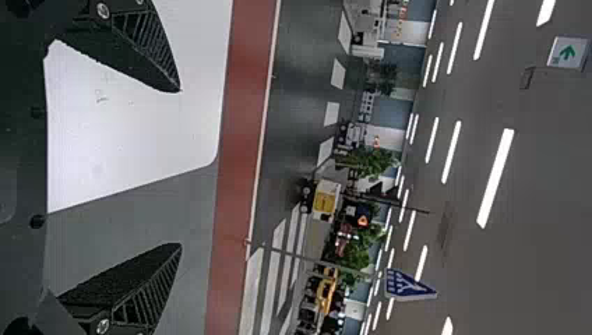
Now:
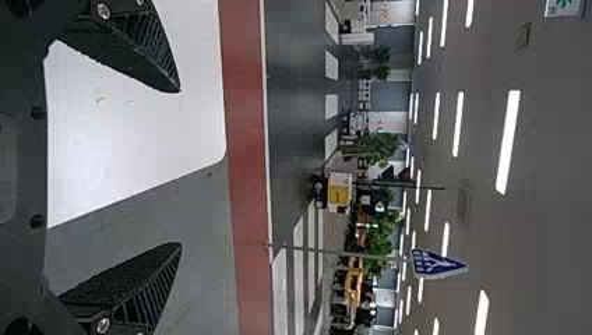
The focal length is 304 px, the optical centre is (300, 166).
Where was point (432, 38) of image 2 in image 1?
[440, 63]
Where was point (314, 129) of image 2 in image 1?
[311, 134]
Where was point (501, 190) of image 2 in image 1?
[482, 223]
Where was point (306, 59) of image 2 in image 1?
[314, 64]
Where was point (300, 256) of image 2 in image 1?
[277, 257]
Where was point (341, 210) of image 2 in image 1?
[325, 218]
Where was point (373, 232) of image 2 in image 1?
[353, 243]
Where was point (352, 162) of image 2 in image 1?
[343, 172]
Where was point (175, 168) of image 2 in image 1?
[164, 169]
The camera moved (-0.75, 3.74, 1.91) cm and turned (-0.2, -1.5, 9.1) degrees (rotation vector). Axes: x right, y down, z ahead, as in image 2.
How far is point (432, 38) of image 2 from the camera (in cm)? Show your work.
Match in image 1: (440, 63)
Lens distortion: small
Corrected for the turn = (440, 63) rotated by (0.2, 1.5, -9.1) degrees = (431, 39)
Shift in x = 431 - 432 = -1 px, too small to triangulate
Estimated depth: about 932.9 cm
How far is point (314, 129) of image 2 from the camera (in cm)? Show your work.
Match in image 1: (311, 134)
Lens distortion: small
Corrected for the turn = (311, 134) rotated by (0.2, 1.5, -9.1) degrees = (314, 131)
Shift in y = 131 - 129 = 2 px, too small to triangulate
Estimated depth: about 573.2 cm
